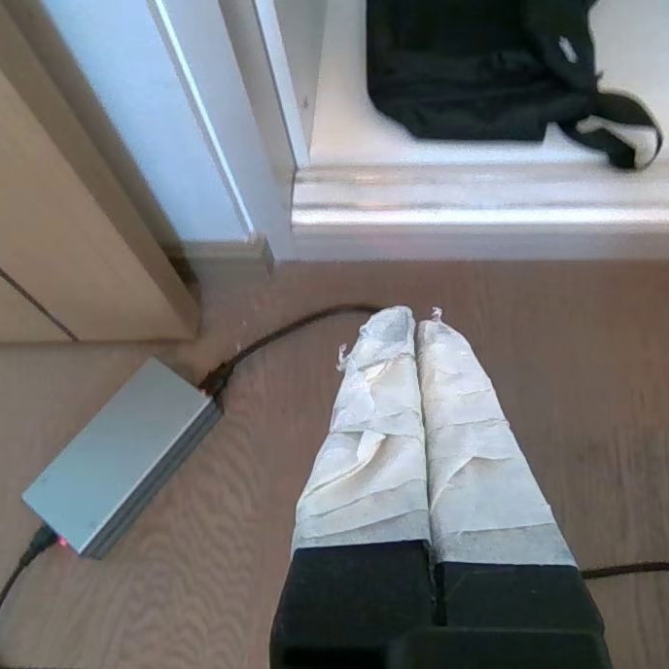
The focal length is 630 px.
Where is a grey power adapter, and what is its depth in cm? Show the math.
Pixel: (117, 463)
Edges: (56, 532), (189, 384)
Apparent span = √((189 - 56)² + (532 - 384)²) = 199 px
Actual span ≈ 21.7 cm
Depth = focal length · actual span / apparent span = 630 · 21.7 / 199 = 68.7 cm
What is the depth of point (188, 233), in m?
0.791
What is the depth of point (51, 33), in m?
0.527
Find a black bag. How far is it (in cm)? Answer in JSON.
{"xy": [479, 64], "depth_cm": 76.0}
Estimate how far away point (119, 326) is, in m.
0.781
